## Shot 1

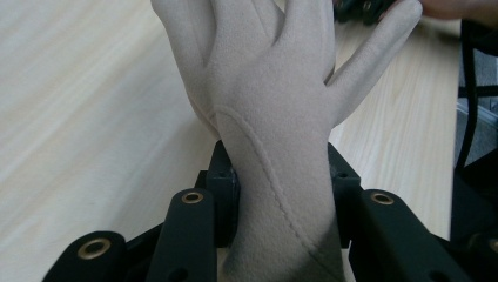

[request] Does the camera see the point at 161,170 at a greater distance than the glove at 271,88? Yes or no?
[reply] yes
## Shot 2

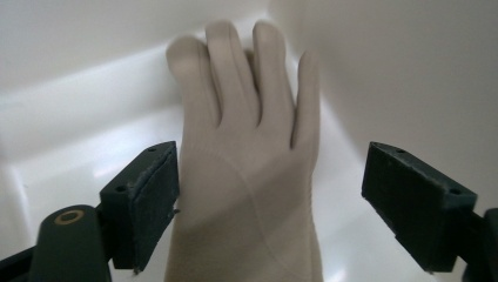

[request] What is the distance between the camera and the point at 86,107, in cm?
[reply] 17.5
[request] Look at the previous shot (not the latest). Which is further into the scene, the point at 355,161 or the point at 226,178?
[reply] point at 355,161
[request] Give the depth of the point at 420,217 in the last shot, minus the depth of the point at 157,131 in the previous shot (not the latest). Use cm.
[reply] -11.2
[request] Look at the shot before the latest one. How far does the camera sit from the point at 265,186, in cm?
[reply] 7.6
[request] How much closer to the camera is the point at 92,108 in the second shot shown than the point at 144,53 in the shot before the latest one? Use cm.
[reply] 3.4
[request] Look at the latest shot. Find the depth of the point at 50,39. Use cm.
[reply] 16.1
